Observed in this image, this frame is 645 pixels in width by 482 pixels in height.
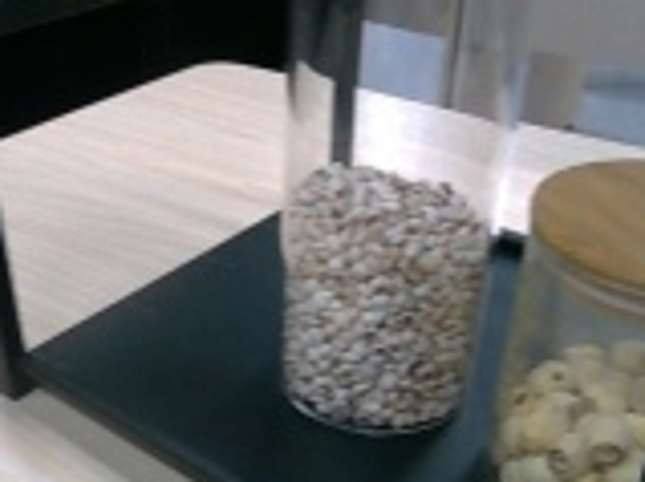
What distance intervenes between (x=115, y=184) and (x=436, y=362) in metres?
0.251

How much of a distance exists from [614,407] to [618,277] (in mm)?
40

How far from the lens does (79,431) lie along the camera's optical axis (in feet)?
0.960

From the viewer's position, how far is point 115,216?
1.442ft

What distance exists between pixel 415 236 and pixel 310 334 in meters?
0.045

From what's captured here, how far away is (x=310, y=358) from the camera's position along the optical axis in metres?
0.285

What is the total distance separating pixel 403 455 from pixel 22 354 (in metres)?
0.139

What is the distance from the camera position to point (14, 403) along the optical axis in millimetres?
304

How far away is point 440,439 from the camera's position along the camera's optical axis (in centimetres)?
29.0

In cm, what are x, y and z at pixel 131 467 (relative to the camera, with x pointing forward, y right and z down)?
(27.8, -6.2, 7.4)

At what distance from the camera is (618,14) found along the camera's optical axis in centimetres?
181.8

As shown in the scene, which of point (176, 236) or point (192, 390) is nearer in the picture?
point (192, 390)

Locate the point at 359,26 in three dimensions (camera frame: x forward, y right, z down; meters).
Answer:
(0.242, 0.008, -0.056)

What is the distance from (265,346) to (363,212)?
0.089m

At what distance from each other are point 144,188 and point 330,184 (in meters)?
0.234

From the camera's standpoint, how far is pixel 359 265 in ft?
0.874

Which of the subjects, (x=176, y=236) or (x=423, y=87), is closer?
(x=423, y=87)

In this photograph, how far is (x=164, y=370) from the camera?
0.311 m

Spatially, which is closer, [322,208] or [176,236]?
[322,208]

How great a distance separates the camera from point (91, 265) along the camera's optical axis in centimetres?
39.3

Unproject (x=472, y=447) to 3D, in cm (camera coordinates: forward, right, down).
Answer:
(28.7, 4.6, 6.6)
